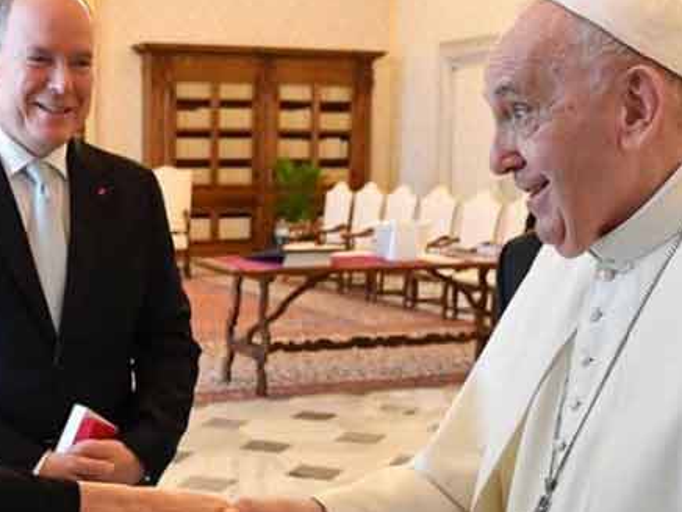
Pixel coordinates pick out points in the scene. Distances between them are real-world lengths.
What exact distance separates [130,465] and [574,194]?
2.79 feet

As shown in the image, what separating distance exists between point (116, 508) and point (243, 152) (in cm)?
1274

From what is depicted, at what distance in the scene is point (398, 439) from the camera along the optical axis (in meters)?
6.19

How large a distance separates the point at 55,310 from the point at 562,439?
0.90 metres

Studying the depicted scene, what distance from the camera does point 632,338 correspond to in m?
1.68

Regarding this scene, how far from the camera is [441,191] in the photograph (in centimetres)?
1145

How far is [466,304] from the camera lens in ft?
35.4

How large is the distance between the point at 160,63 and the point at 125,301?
11.9 m

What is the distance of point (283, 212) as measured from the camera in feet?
44.6

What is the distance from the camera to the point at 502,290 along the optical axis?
2.85 metres

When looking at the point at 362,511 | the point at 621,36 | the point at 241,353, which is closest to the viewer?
the point at 621,36

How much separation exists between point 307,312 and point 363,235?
212 cm

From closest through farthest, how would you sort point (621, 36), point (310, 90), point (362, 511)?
point (621, 36)
point (362, 511)
point (310, 90)

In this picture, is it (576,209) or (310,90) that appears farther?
(310,90)

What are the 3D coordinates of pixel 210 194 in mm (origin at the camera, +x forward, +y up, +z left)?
(13993, 742, 1594)

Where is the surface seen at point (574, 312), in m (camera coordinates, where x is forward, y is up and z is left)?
(1.85, -0.09, -0.36)

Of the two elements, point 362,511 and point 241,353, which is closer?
point 362,511

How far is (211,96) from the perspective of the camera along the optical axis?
45.8ft

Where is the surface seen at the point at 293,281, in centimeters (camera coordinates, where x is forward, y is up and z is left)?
(1160, -25, 49)

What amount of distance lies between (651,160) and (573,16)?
0.23m

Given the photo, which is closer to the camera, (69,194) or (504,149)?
(504,149)

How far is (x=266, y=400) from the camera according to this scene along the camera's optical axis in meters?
7.02

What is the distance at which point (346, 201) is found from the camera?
40.9 ft
